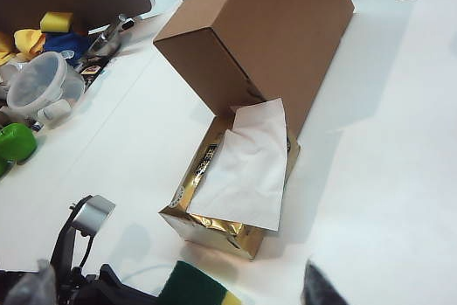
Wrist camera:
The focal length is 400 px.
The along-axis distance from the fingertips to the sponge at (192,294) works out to 15.6cm.
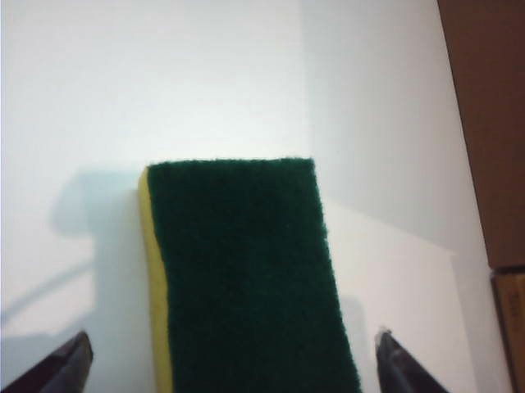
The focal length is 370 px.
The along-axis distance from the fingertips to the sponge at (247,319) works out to 2.8cm.
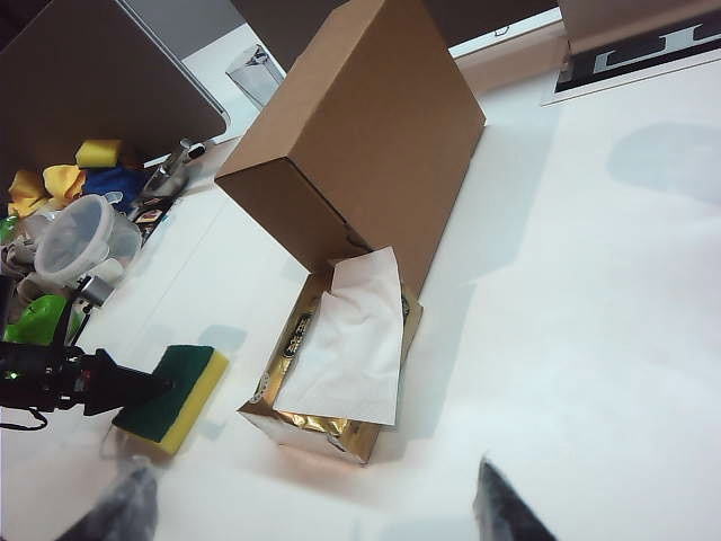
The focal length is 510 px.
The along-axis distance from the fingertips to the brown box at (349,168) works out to 29.8cm.
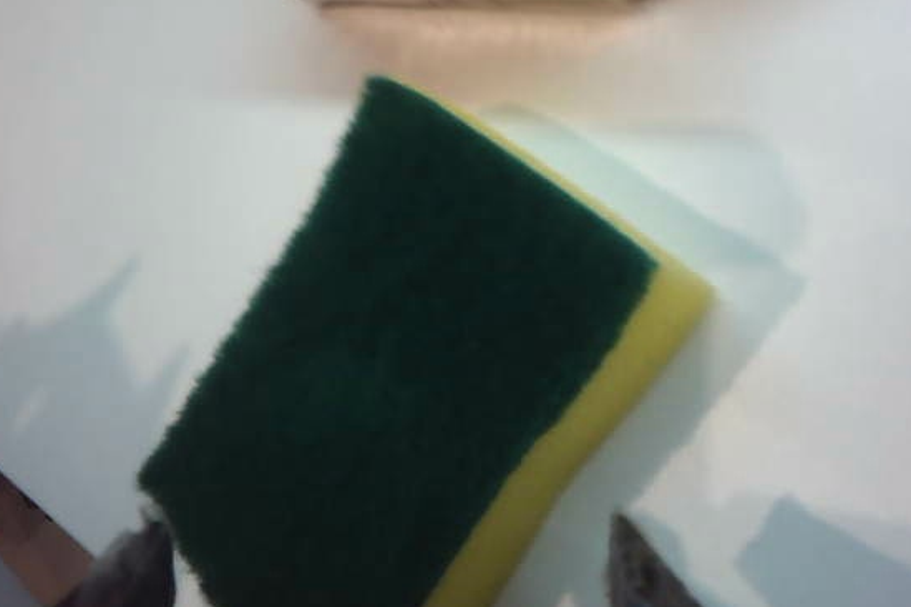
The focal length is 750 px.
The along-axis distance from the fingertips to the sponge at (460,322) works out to 3.5cm.
